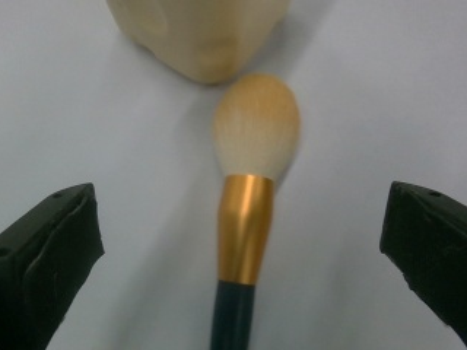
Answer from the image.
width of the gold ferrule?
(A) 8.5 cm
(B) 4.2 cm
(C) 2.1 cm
(C) 2.1 cm
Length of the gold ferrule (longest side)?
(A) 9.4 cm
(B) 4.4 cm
(B) 4.4 cm
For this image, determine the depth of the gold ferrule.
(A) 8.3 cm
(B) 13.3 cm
(B) 13.3 cm
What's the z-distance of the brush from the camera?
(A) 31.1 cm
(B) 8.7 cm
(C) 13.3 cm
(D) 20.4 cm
(C) 13.3 cm
